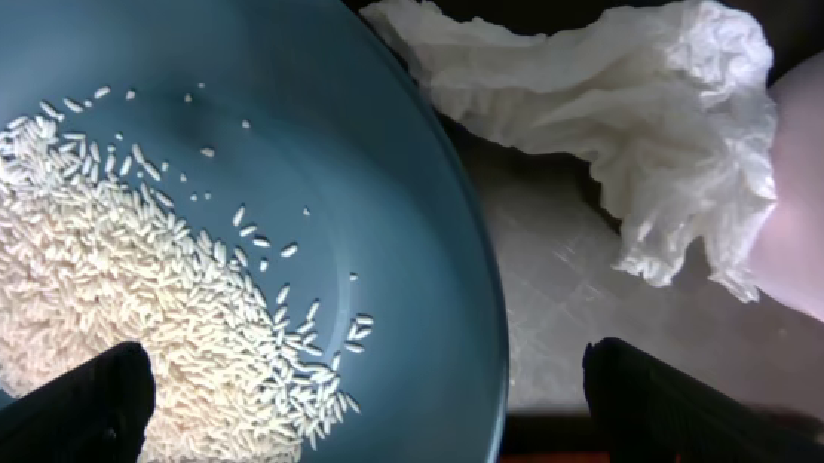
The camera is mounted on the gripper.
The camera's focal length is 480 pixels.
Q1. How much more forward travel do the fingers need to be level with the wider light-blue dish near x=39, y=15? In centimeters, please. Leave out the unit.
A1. 7

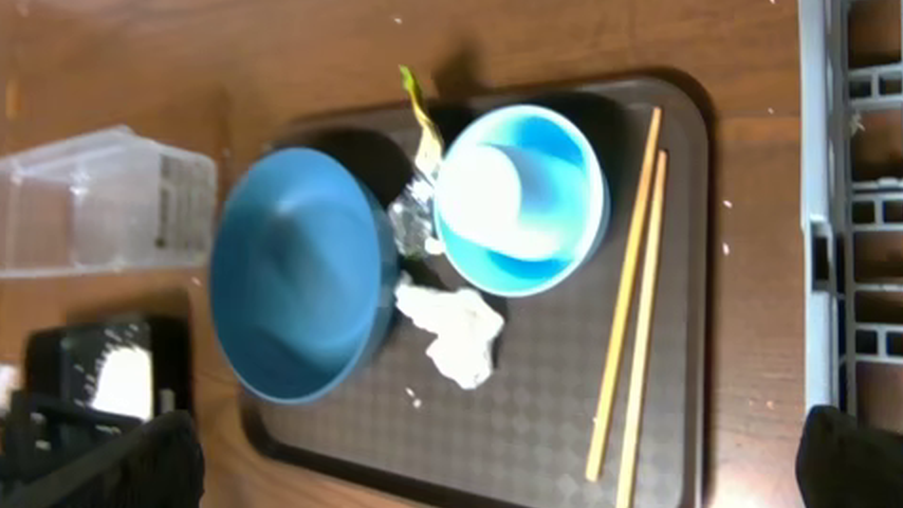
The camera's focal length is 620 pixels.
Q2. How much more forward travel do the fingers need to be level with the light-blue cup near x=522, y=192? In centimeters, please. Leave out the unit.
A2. 25

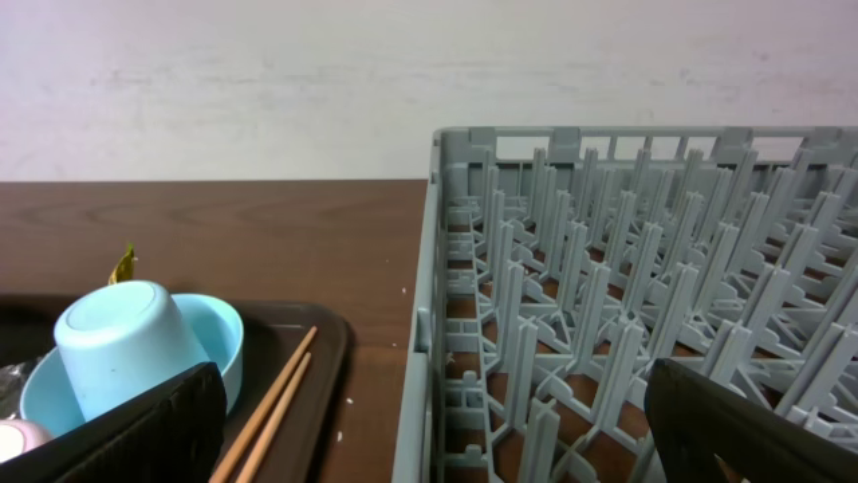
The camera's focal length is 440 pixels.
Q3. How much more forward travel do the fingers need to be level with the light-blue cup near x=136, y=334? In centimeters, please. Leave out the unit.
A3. 12

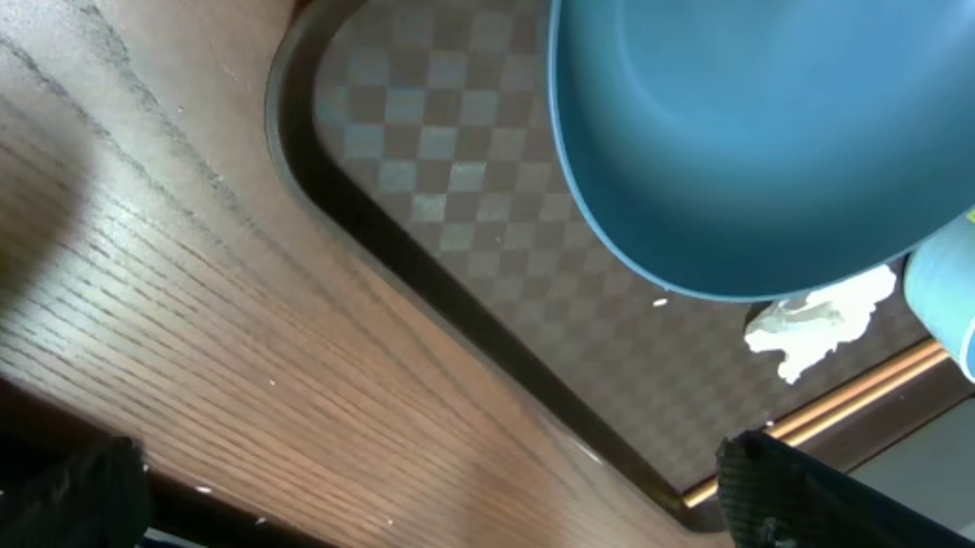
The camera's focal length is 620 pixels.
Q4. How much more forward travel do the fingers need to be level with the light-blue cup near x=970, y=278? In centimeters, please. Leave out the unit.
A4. 15

